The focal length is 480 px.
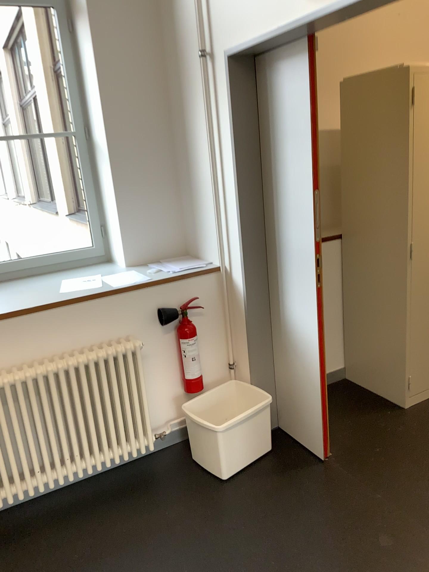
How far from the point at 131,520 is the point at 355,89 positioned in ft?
8.19

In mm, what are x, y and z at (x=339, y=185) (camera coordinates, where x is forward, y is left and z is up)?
(3066, -808, 604)

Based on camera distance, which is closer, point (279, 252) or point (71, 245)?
point (279, 252)

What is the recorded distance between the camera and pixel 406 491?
2168 mm

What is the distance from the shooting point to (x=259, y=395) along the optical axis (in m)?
2.62

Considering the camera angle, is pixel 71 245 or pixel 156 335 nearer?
pixel 156 335

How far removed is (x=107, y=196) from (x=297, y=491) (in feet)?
6.20

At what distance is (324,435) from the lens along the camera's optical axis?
239 cm

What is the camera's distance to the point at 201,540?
201 cm

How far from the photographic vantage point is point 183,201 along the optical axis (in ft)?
9.47

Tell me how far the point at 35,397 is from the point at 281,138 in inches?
64.9

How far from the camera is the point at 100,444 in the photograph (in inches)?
92.9

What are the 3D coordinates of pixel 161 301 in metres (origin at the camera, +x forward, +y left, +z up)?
(2.54, 0.28, -0.12)

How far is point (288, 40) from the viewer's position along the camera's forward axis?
6.54ft

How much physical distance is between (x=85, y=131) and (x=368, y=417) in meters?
2.38

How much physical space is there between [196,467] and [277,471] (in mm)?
415

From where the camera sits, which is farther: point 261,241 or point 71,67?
point 71,67

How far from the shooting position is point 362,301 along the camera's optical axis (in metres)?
2.99

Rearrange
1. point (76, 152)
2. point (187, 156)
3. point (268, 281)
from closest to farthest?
point (268, 281)
point (187, 156)
point (76, 152)

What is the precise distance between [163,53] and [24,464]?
2265 millimetres

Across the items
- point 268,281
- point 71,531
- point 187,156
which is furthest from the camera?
point 187,156

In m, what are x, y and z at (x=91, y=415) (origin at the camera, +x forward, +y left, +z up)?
(2.31, 0.59, -0.66)

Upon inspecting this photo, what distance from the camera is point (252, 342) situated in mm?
2562
